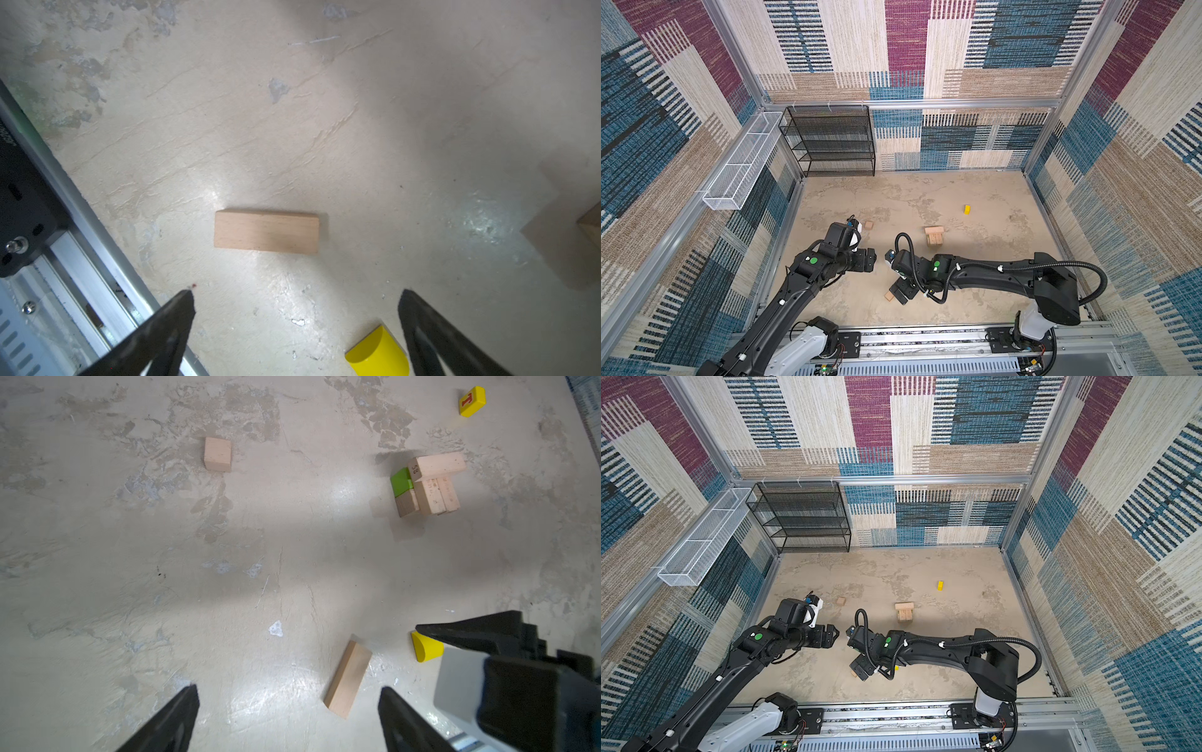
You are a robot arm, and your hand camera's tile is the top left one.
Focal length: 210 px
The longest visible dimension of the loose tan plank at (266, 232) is 7.5 cm.
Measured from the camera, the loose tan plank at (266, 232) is 14.9 cm away.
